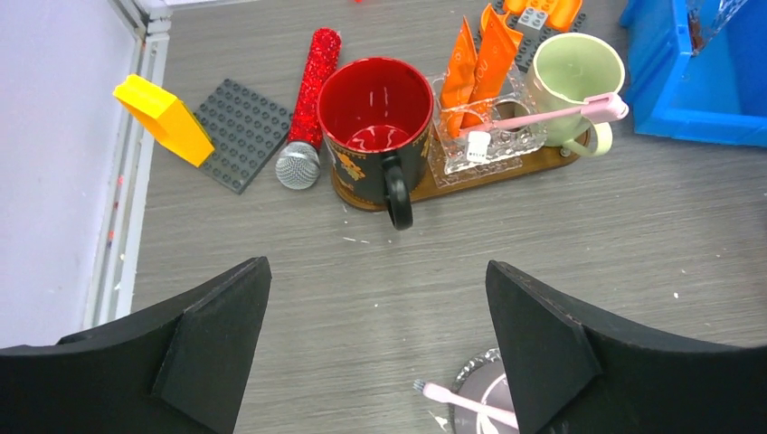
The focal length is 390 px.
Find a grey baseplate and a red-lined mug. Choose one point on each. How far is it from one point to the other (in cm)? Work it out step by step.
Grey baseplate: at (243, 119), depth ≈ 50.2 cm
Red-lined mug: at (376, 99), depth ≈ 40.9 cm
Difference across the image ≈ 17.3 cm
Depth difference = 50.2 - 40.9 = 9.3 cm
Distance = √(difference across the image² + depth difference²) = √(17.3² + 9.3²) = 19.6 cm
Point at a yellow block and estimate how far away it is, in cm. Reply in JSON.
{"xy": [153, 104], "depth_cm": 39.7}
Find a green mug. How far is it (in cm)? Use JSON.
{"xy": [576, 71], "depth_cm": 42.4}
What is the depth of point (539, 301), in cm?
9.8
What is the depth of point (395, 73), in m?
0.372
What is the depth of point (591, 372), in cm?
7.4
